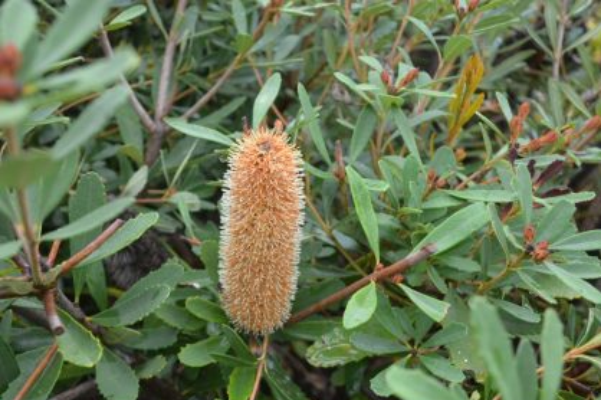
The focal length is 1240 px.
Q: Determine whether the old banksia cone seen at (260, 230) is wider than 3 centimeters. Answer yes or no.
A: Yes.
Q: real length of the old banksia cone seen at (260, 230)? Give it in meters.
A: 0.110 meters.
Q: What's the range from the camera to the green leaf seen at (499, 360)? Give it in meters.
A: 0.484 meters.
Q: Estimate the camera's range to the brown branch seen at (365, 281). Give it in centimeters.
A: 65.5 centimeters.
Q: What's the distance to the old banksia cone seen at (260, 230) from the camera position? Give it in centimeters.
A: 65.5 centimeters.
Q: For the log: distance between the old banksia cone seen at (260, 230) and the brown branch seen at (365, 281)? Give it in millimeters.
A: 62 millimeters.
